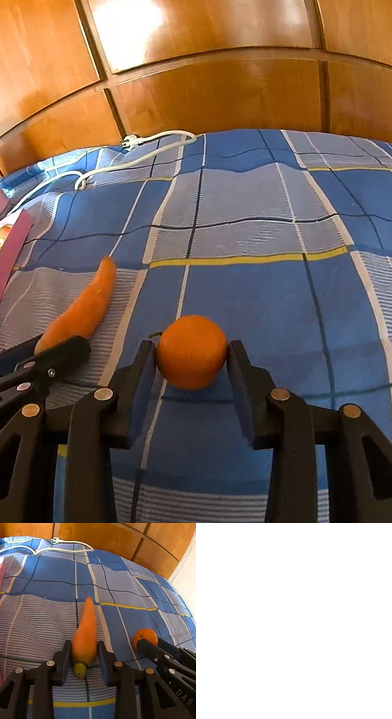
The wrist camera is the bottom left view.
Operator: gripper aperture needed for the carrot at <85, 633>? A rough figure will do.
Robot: 3 cm
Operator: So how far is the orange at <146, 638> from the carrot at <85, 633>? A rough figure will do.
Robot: 9 cm
